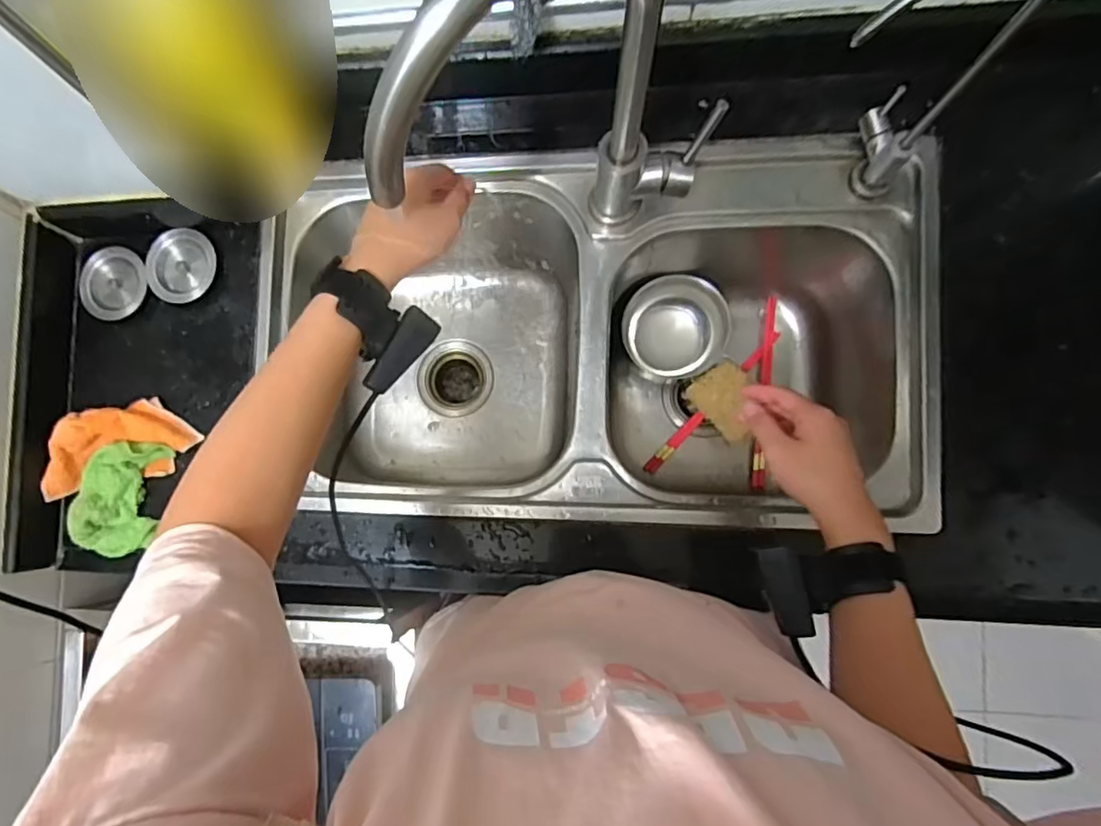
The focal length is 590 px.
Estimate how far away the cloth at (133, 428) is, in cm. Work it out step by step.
Opposite edges: (42, 477), (202, 437)
Physical size ~ 18.4 cm
Size in pixels = sqrt((202 - 42)**2 + (477 - 437)**2) = 165 px
Distance = focal length * physical size / size in pixels = 590 * 18.4 / 165 = 65.8 cm
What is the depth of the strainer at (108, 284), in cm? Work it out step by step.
Opposite edges: (112, 245), (112, 322)
Physical size ~ 8.9 cm
Size in pixels = 322 - 245 = 77 px
Distance = focal length * physical size / size in pixels = 590 * 8.9 / 77 = 68.2 cm
